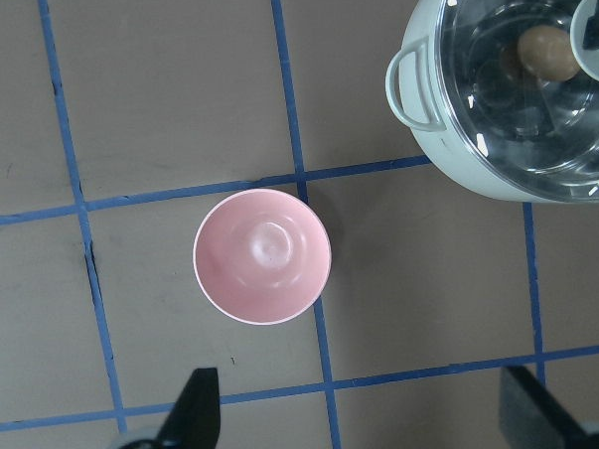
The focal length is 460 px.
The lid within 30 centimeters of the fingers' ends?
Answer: No
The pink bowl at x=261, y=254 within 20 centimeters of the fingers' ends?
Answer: No
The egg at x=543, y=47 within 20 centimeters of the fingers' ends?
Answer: No
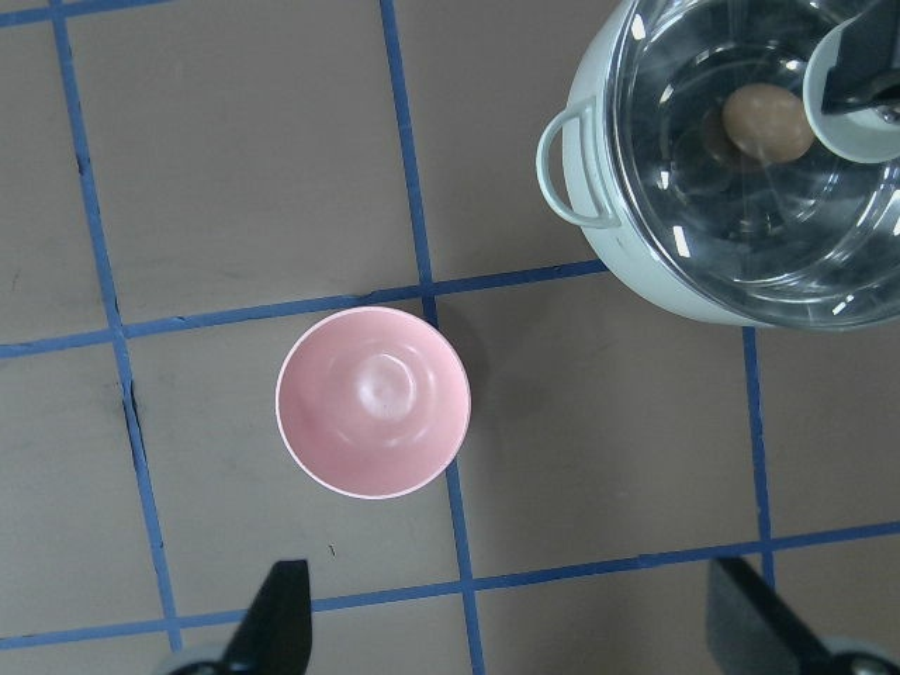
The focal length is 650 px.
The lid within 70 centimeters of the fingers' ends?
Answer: Yes
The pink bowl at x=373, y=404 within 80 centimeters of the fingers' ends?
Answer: Yes
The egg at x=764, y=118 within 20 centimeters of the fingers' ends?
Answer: No
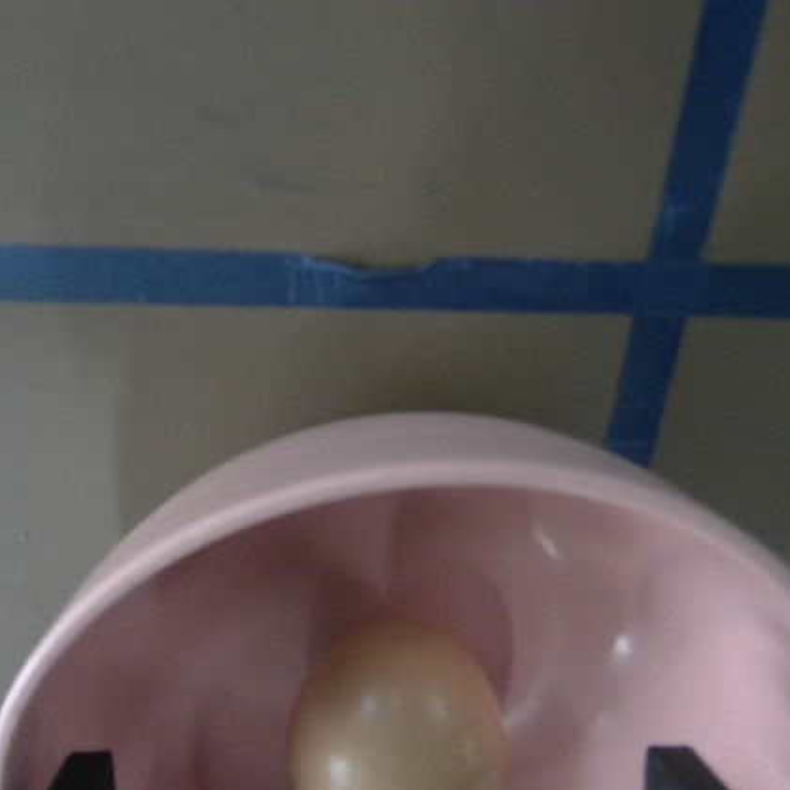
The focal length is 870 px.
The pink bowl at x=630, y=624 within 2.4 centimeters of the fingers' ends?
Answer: No
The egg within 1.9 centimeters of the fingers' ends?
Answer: Yes
